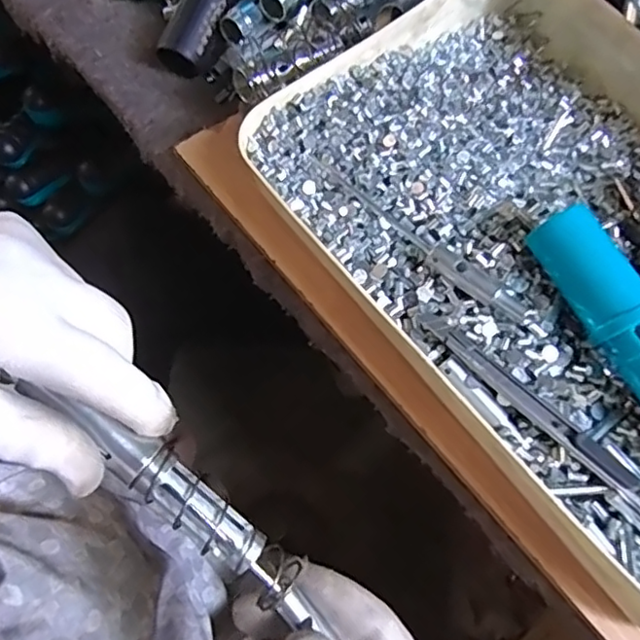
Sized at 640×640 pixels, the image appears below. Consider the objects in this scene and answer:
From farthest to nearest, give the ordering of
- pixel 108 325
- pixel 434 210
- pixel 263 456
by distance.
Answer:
1. pixel 263 456
2. pixel 434 210
3. pixel 108 325

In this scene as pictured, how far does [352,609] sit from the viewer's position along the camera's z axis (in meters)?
0.26

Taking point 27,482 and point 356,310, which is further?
point 27,482

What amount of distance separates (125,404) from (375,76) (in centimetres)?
23.7

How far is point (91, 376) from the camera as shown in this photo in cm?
21.2

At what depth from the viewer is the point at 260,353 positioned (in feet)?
2.47

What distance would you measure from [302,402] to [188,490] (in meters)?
0.64

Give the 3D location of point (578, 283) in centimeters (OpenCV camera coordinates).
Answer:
(11.7, -1.7, 28.7)

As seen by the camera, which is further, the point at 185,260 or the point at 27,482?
the point at 185,260

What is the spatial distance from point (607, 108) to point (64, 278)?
32.5 centimetres

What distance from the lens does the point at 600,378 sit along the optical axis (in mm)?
285

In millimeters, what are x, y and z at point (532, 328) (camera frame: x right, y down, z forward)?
(96, 3, 285)

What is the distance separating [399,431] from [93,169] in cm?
42.3

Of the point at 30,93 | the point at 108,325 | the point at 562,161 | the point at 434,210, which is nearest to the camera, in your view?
the point at 108,325

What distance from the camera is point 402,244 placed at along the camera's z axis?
11.94 inches

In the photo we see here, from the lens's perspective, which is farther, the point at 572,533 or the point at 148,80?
the point at 148,80

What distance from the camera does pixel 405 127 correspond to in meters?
0.33

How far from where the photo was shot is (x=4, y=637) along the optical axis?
1.021 feet

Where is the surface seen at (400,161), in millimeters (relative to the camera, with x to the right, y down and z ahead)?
(42, -84, 320)

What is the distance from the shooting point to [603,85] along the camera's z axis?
37.4 cm

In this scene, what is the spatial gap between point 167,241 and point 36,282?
43.1 cm

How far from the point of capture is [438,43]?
0.37 m

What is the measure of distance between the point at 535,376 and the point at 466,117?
0.510ft
